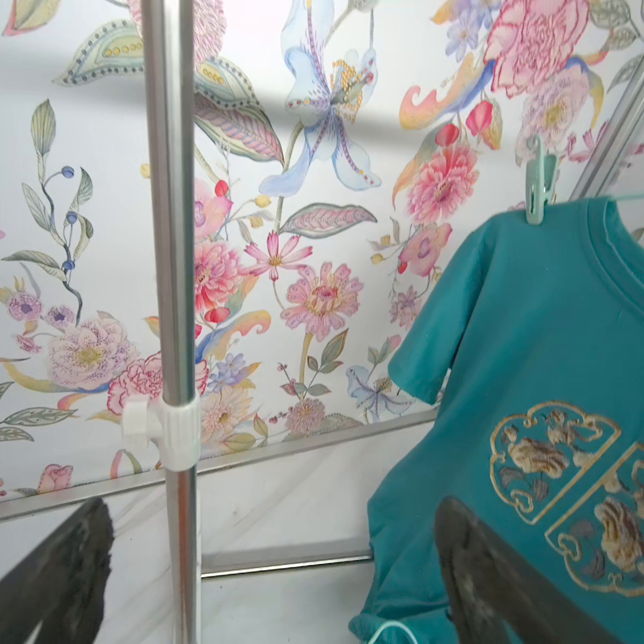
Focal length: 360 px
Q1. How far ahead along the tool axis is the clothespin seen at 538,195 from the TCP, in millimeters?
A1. 292 mm

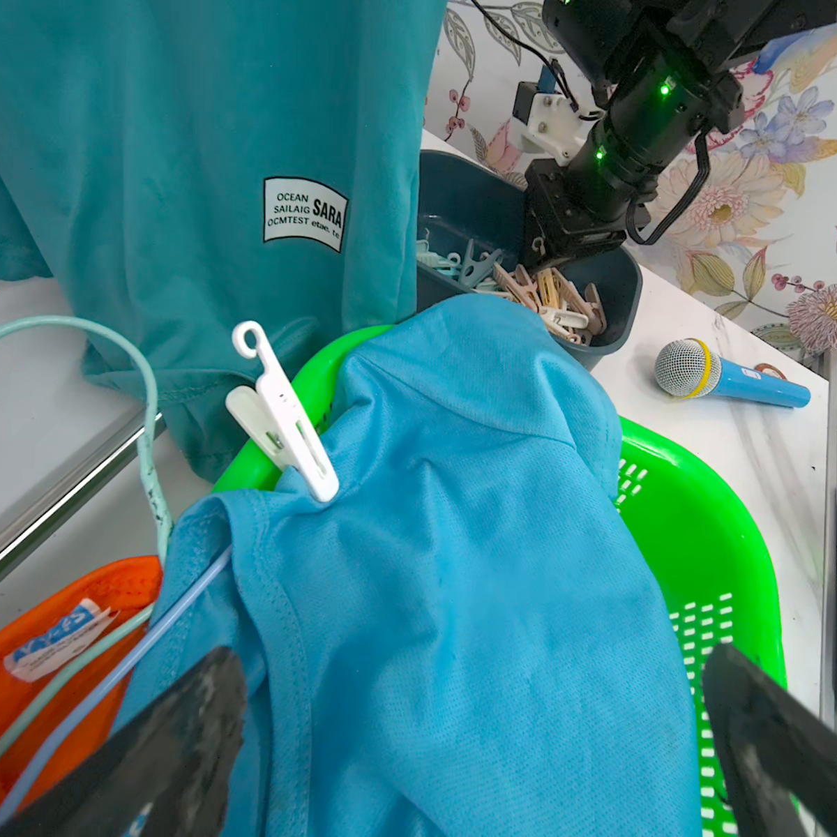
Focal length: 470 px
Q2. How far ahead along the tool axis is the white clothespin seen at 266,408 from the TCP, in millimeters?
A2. 104 mm

